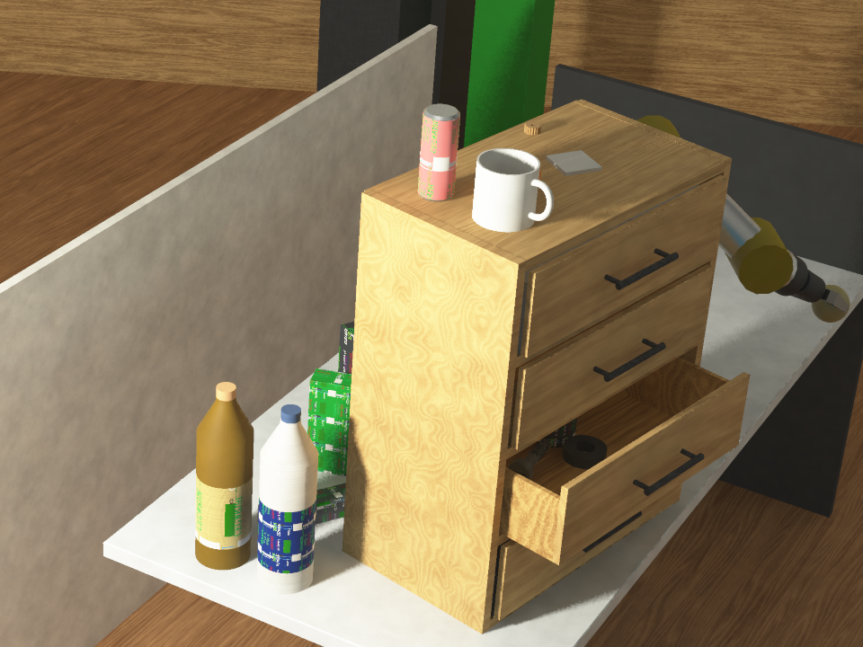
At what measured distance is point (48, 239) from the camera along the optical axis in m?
5.398

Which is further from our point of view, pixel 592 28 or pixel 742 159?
pixel 592 28

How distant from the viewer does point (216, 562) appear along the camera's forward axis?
3193 millimetres

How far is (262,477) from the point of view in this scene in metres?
3.075

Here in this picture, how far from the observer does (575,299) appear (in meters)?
2.917

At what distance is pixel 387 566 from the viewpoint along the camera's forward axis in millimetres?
3201

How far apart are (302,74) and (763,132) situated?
2431mm

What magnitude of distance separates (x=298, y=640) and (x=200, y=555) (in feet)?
2.803

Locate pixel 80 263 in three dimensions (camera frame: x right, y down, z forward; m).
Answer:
(-0.607, -0.103, 3.521)

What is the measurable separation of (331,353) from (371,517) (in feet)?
4.430

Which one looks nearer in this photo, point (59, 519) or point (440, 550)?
point (440, 550)

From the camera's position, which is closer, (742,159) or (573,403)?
(573,403)

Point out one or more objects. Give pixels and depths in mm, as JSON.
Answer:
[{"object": "can", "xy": [439, 152], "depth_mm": 2897}, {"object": "bottle", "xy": [224, 483], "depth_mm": 3120}]

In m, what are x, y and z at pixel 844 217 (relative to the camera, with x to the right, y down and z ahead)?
(0.849, -0.217, 4.187)

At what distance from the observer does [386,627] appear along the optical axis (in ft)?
10.178

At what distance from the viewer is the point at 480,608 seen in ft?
10.124

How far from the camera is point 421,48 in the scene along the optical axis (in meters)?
4.460

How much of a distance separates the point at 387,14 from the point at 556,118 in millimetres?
2104
